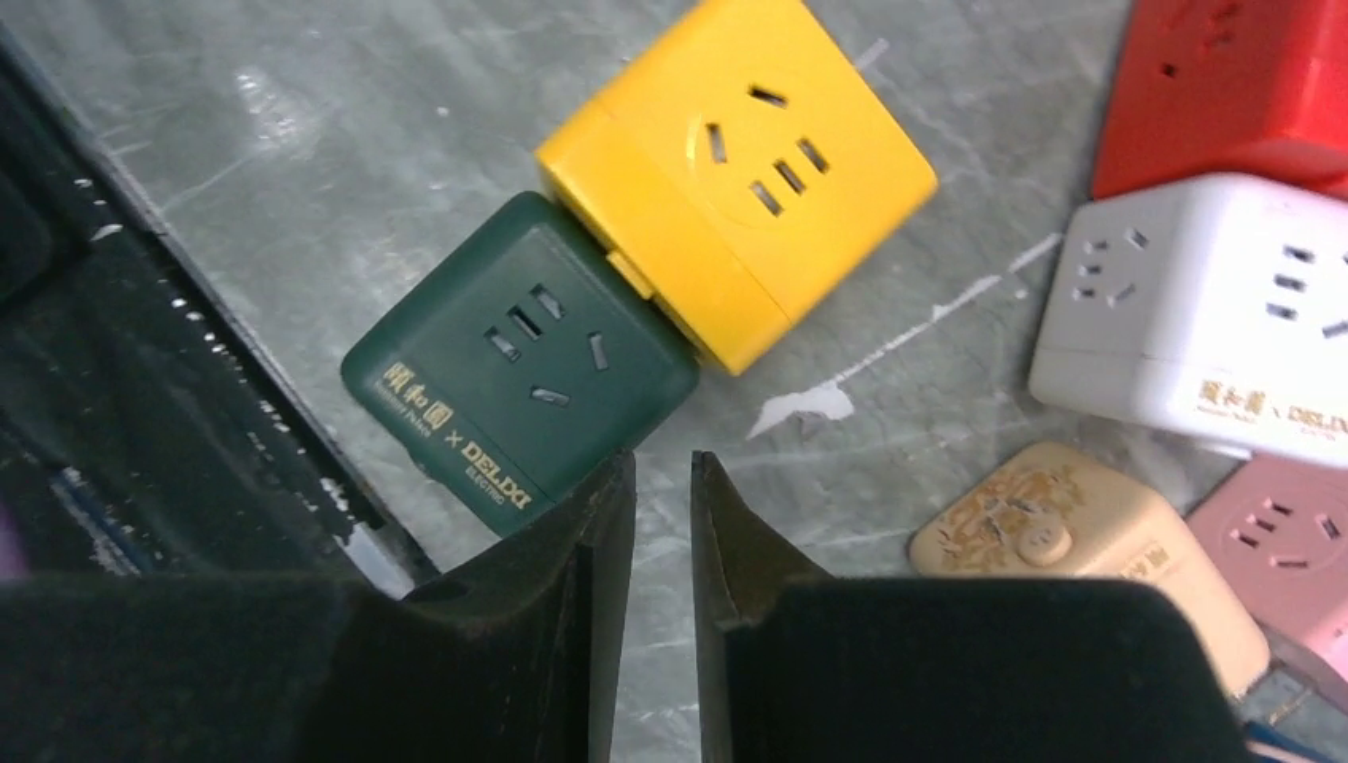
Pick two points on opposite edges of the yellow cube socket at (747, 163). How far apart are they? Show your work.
Actual size: about 5.9 cm
Edges: (623, 274), (853, 70)
Size in the image = sqrt((853 - 623)^2 + (274 - 70)^2) = 307 px
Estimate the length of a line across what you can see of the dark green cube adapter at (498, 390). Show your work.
Actual size: about 5.7 cm
Edges: (418, 465), (620, 278)
Size in the image = sqrt((620 - 418)^2 + (465 - 278)^2) = 275 px
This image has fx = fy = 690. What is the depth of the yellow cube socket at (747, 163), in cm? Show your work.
Distance = focal length * actual size / size in the image = 690 * 5.9 / 307 = 13.3 cm
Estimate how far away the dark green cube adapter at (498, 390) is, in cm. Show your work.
Distance = focal length * actual size / size in the image = 690 * 5.7 / 275 = 14.3 cm
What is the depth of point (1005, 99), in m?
0.194
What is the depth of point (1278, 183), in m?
0.147
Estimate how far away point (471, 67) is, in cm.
18.5
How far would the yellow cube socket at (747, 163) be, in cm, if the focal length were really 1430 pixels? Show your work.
Distance = focal length * actual size / size in the image = 1430 * 5.9 / 307 = 27.5 cm
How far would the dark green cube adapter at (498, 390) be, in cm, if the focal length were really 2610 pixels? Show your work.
Distance = focal length * actual size / size in the image = 2610 * 5.7 / 275 = 54.1 cm
